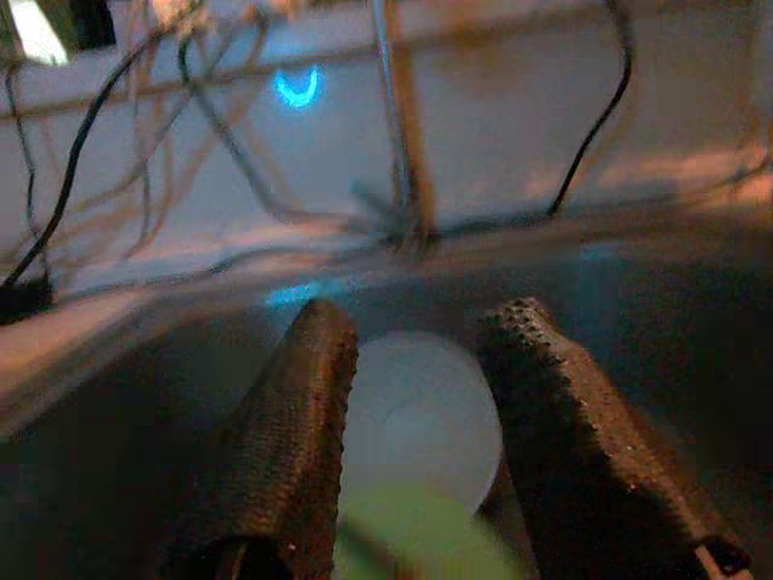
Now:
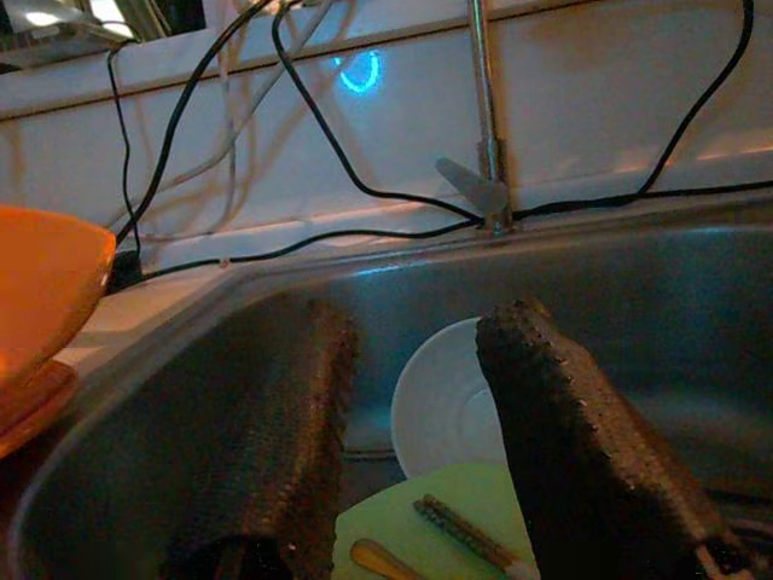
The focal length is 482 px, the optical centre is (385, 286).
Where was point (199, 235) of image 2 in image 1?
[115, 258]
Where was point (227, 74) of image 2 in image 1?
[136, 95]
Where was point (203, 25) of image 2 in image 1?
[114, 42]
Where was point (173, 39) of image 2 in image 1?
[77, 59]
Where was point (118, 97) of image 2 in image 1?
[20, 118]
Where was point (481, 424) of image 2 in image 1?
[397, 442]
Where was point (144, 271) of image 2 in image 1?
[55, 296]
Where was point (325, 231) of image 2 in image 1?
[246, 252]
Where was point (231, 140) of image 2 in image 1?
[142, 162]
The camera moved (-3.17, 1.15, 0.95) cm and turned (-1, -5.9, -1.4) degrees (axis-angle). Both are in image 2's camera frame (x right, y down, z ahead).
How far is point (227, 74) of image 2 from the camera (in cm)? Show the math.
Match in image 1: (136, 95)
Lens distortion: small
Corrected for the turn = (136, 95) rotated by (1, 5.9, 1.4) degrees = (199, 89)
Disparity in x = 199 - 227 = -28 px
Pixels from centre = 199 - 385 = -186 px
Depth = (focal length * move right - pixels from centre * move ahead) / disparity = (482 * (-3.17) - (-186) * 0.95) / (-28) = (-1527.94 - (-176.7)) / (-28) = -1351.24 / (-28) = 48.3 cm
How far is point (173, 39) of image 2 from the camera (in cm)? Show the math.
Match in image 1: (77, 59)
Lens distortion: small
Corrected for the turn = (77, 59) rotated by (1, 5.9, 1.4) degrees = (146, 55)
Disparity in x = 146 - 173 = -27 px
Pixels from centre = 146 - 385 = -239 px
Depth = (focal length * move right - pixels from centre * move ahead) / disparity = (482 * (-3.17) - (-239) * 0.95) / (-27) = (-1527.94 - (-227.05)) / (-27) = -1300.89 / (-27) = 48.2 cm
